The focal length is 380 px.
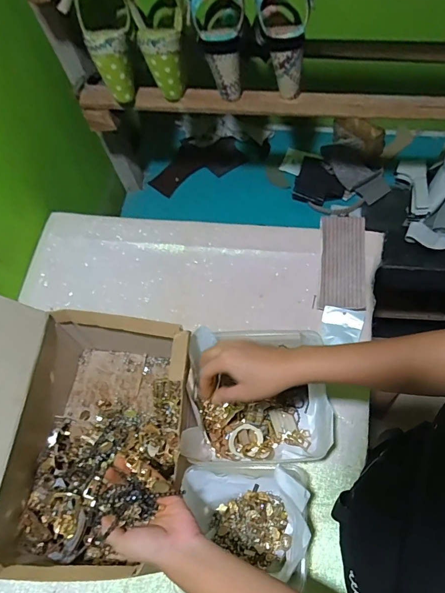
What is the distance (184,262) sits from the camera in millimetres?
748

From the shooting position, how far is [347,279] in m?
0.666

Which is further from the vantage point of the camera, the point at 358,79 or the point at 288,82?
the point at 358,79

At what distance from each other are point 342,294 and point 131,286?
37.5 centimetres

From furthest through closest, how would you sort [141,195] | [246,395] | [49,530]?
1. [141,195]
2. [49,530]
3. [246,395]

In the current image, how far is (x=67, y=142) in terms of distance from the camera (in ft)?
3.023

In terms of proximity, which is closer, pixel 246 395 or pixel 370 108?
pixel 246 395

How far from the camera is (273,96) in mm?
788

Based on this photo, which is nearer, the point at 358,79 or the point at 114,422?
the point at 114,422

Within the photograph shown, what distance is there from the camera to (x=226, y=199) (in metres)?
1.058

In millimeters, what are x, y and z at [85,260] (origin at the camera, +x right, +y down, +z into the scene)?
(-230, -42, 783)

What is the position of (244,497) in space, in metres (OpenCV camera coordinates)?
(0.029, 0.284, 0.480)

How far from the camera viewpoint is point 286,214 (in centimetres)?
102.1

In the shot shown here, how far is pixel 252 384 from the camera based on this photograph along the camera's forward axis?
1.318 ft

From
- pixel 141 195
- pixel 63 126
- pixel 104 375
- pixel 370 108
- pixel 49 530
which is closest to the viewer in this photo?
pixel 49 530

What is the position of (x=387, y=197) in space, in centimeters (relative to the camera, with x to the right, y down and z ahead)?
(40.1, -22.0, 93.9)

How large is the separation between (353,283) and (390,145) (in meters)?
0.614

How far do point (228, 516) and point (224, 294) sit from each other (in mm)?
379

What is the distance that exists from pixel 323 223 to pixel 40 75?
0.554 metres

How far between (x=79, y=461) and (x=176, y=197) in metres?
0.689

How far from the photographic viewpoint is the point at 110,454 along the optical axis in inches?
20.69

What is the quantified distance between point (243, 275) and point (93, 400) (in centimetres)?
32.7

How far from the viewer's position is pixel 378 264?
0.685m
